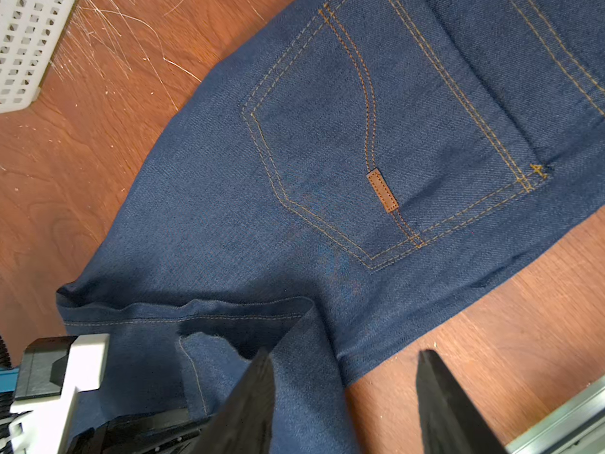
(1) Would you say the back pocket near (378,140) is left or right of the gripper?
A: left
B: right
Solution: B
(2) From the tips of the fingers, how far forward along the approach axis is the back pocket near (378,140)?
A: 0.146 m
B: 0.103 m
Solution: A
(3) In the wrist image, what vertical offset does the back pocket near (378,140) have from the end effector's pointing axis?
Solution: Up: 0.013 m
